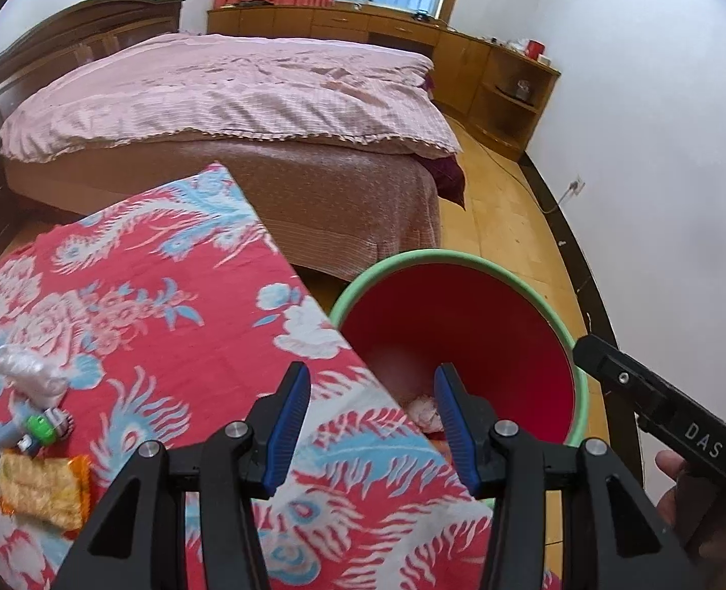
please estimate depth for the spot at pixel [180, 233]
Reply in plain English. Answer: The spot at pixel [180, 233] sits about 0.242 meters away.
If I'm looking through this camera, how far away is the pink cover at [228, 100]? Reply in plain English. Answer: Maybe 0.585 meters.
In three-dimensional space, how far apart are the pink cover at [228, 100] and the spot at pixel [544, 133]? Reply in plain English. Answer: Around 1.924 meters, point to point.
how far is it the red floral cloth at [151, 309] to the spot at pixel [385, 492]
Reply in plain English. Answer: 0.196 meters or so.
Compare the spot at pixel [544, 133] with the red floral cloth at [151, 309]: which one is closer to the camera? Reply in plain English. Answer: The red floral cloth at [151, 309] is closer.
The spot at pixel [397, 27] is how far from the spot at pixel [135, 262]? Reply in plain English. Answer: Estimated: 2.876 meters.
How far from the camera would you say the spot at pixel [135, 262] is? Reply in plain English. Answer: I'd say 0.213 meters.
